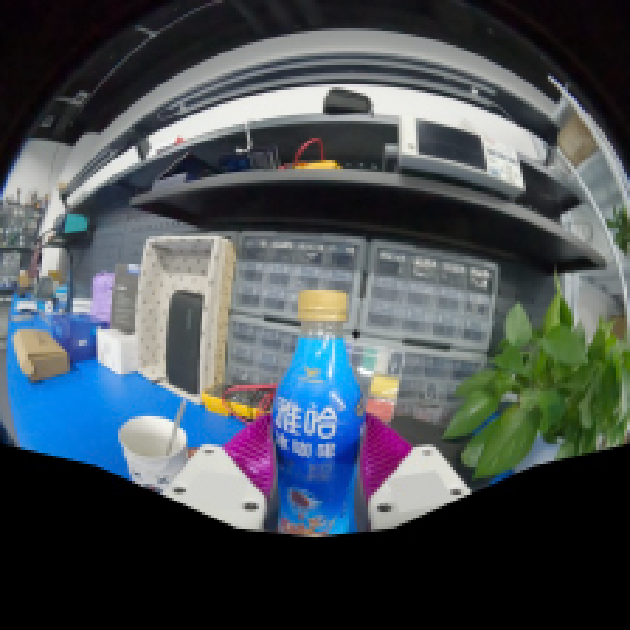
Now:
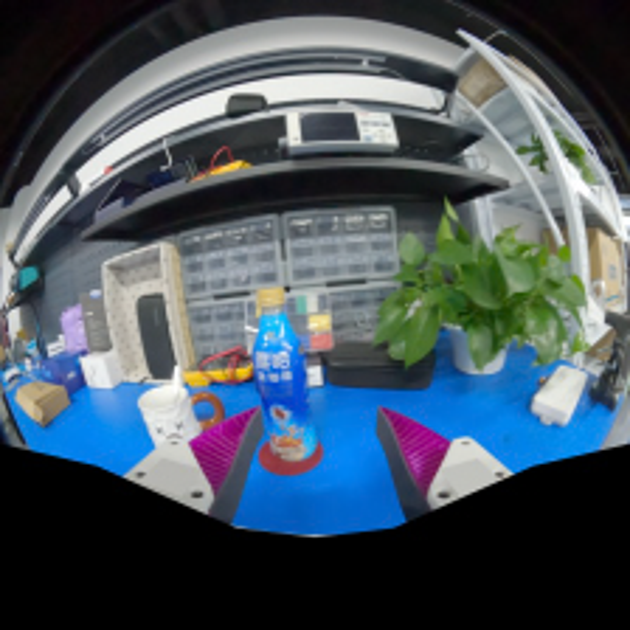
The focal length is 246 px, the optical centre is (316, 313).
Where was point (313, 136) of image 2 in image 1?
[431, 150]
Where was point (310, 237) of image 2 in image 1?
[399, 278]
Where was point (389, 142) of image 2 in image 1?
[516, 183]
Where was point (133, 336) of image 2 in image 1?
[162, 328]
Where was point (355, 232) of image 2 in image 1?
[452, 285]
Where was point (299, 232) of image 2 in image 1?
[387, 268]
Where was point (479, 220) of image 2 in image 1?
[567, 297]
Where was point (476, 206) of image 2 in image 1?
[566, 280]
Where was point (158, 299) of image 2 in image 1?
[198, 300]
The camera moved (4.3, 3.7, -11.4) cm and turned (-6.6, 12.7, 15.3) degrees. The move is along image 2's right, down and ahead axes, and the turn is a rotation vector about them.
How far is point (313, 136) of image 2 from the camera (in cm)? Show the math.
Same point in image 1: (431, 150)
Lens distortion: too large to triangulate
Depth by eye ≈ 36.5 cm
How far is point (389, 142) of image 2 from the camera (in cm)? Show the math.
Same point in image 1: (516, 183)
Lens distortion: too large to triangulate
Depth by eye ≈ 36.8 cm
